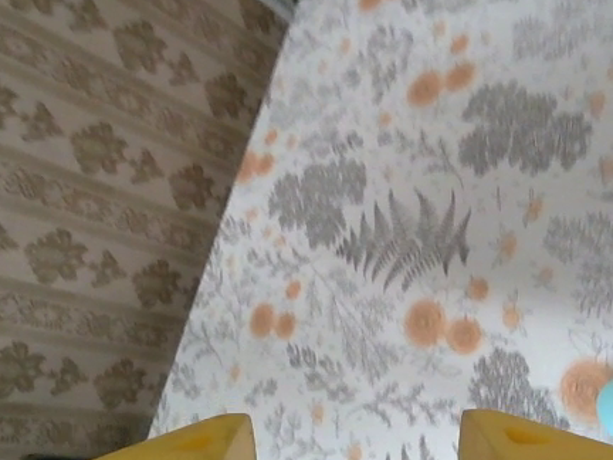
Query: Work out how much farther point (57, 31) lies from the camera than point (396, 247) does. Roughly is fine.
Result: 14 cm
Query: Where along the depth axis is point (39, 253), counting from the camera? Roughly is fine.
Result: 68 cm
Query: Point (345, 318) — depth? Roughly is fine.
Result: 54 cm
